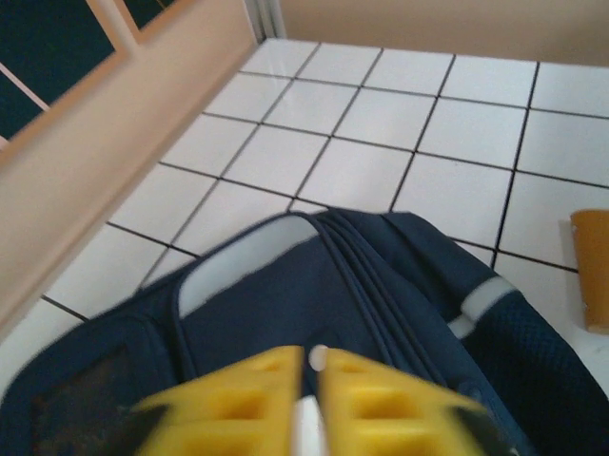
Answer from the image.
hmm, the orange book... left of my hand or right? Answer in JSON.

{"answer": "right"}

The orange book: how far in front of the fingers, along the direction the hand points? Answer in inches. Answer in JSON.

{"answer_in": 6.9}

